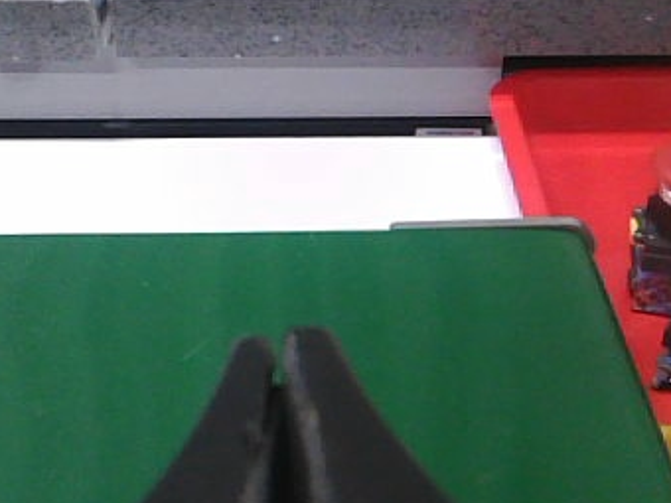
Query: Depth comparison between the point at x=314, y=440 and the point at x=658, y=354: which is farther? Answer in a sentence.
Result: Comparing the point at x=314, y=440 with the point at x=658, y=354, the object at greater depth is the point at x=658, y=354.
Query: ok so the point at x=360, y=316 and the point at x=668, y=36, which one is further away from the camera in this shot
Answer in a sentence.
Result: Seen from the camera, of the point at x=360, y=316 and the point at x=668, y=36 the further one is the point at x=668, y=36.
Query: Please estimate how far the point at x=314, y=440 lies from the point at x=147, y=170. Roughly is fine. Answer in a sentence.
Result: As the crow flies, the point at x=314, y=440 to the point at x=147, y=170 is 47 cm.
